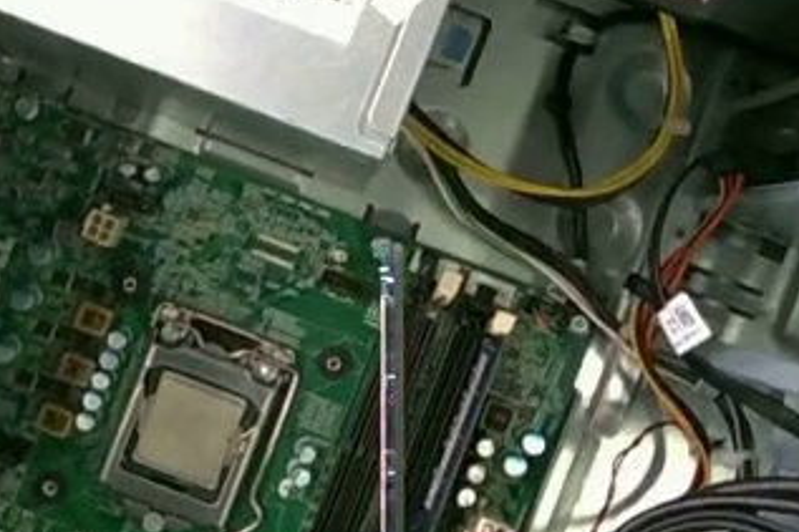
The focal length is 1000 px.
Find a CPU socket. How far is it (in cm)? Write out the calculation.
Location: (215, 389)
Edge pixels: (169, 512), (233, 329)
Apparent size = √((233 - 169)² + (512 - 329)²) = 194 px
True size ≈ 6.5 cm
Depth = focal length × true size / apparent size = 1000 × 6.5 / 194 = 33.5 cm
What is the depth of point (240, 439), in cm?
33.6
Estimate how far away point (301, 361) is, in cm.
34.3
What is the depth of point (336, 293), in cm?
33.8
